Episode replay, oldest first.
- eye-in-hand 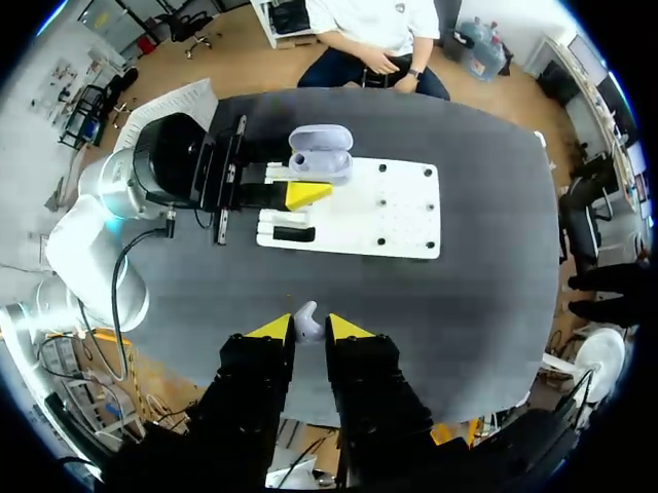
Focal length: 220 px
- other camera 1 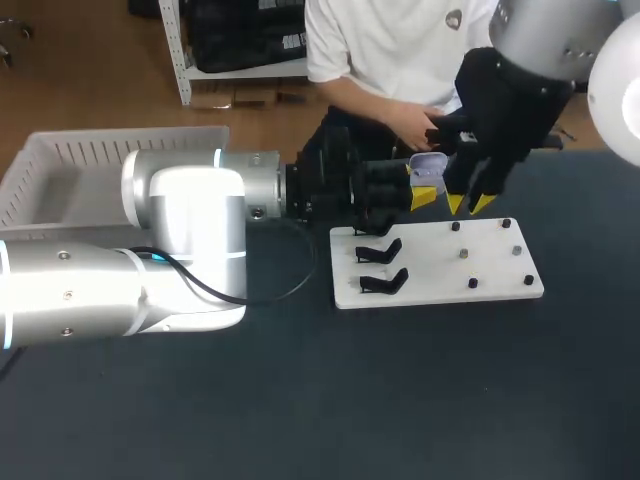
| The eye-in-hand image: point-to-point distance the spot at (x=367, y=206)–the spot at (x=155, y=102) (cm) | 62.0 |
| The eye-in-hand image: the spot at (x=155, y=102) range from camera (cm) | 38.3 |
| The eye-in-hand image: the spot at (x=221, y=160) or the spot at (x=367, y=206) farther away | spot at (x=367, y=206) |
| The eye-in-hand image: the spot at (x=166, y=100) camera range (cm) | 38.6 |
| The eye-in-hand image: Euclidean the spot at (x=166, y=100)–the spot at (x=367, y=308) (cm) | 68.6 |
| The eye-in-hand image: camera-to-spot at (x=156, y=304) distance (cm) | 38.6 |
